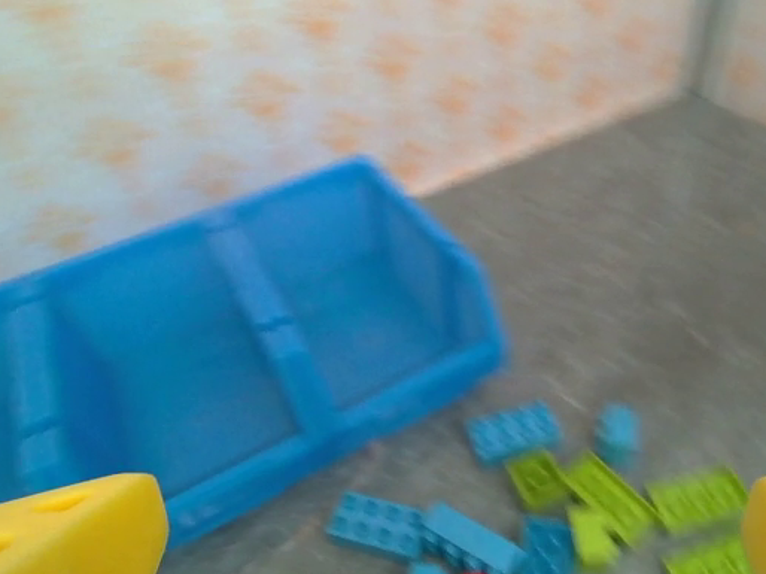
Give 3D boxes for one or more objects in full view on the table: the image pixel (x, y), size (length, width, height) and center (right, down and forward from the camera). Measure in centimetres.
1. green toy brick: [537, 477], [3.6, 3.4, 2.3], [10.8, 14.0, 40.6] cm
2. blue toy brick: [617, 433], [3.6, 3.1, 3.2], [17.1, 11.3, 41.5] cm
3. blue toy brick: [502, 436], [6.5, 3.4, 2.2], [9.8, 11.4, 43.7] cm

